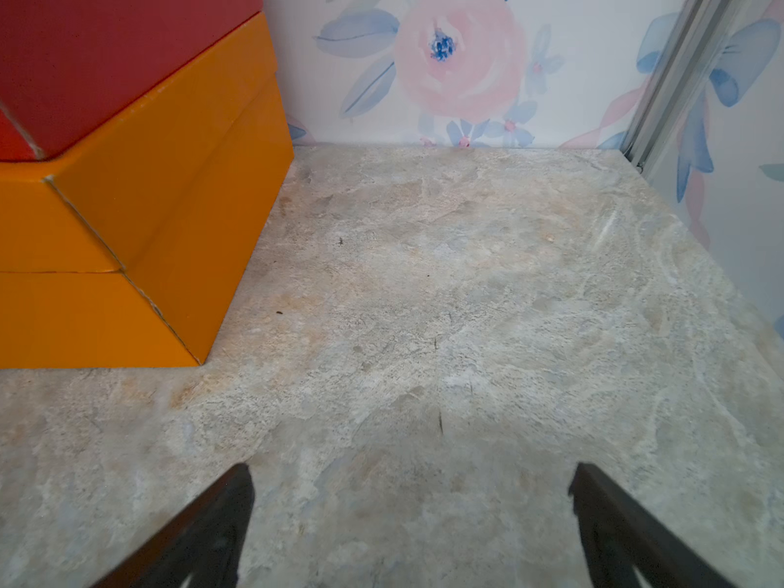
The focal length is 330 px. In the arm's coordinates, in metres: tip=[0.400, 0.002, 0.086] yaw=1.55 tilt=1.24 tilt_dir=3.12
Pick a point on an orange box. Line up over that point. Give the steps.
Orange box: at (116, 233)
Where the gripper would land: (418, 538)
Gap right in the picture: about -0.129 m
Gap up in the picture: about 0.080 m
Picture right, in the arm's axes = (cos(yaw), sin(yaw)) = (cos(1.55), sin(1.55)) = (0.021, 1.000)
Picture up, in the arm's axes = (-sin(yaw), cos(yaw)) = (-1.000, 0.021)
Move = gap right * picture right + gap up * picture up = -0.129 * (0.021, 1.000) + 0.080 * (-1.000, 0.021) = (-0.083, -0.127) m
Goal = tip + move = (0.400, 0.002) + (-0.083, -0.127) = (0.317, -0.125) m
Length of the move = sqrt((-0.083)^2 + (-0.127)^2) = 0.152 m
Lined up already (within 0.02 m)? 0.152 >= 0.02, so no
